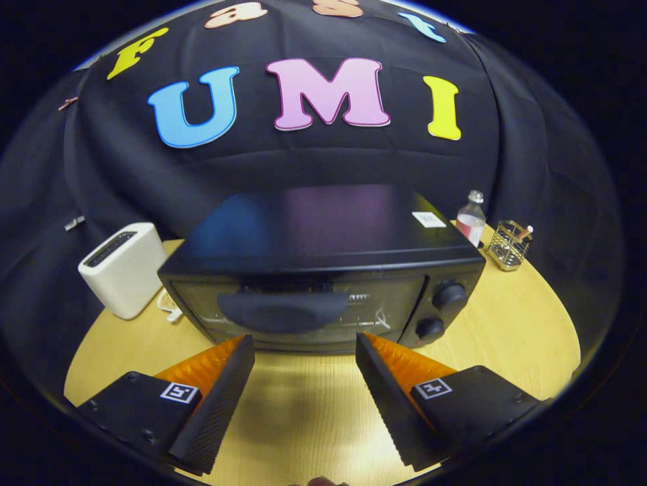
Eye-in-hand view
**distance from camera to the point at (128,273)? Report lengths in centimeters. Just the number.**
31.1

**Where along the depth axis is the toaster oven at (322,283), counting from the camera? Report lengths in centimeters. Just the number. It may not be in the frame, in which case answer "absent".**
17.1

**Locate a small sticker with one point. It may not be in the frame, in which case answer "absent".**
(428,219)

**Work out how far the point at (412,332) is from the point at (302,271). Report lengths in centimeters. Just the number.**
16.6

**Are the camera and the white toaster separated by more than 10 cm? Answer yes or no. It may not be in the frame, in which case answer "absent".**
yes

